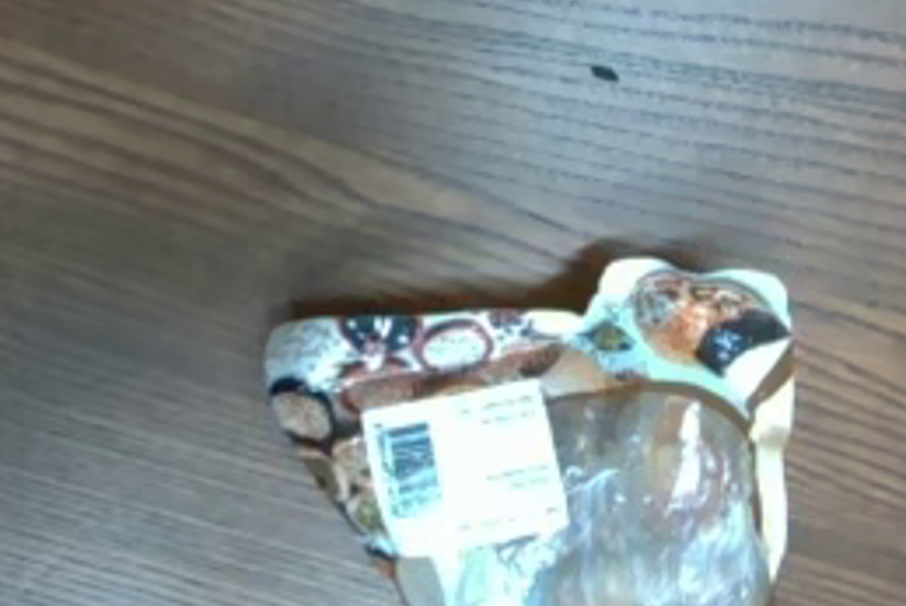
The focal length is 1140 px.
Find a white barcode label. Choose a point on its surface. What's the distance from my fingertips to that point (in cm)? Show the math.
Where the fingertips would meet: at (467, 546), depth ≈ 9.5 cm
White barcode label: at (459, 450), depth ≈ 30.7 cm
Ahead = object depth - fingertip depth = 30.7 - 9.5 = 21.2 cm
Right of the fingertips ≈ -0.4 cm
Down from the fingertips ≈ 4.9 cm
Total distance = sqrt(ahead^2 + right^2 + down^2) = sqrt(21.2^2 + (-0.4)^2 + 4.9^2) = 21.8 cm
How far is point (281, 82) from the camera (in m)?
0.326
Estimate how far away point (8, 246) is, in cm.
32.3
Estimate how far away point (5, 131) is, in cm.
31.9
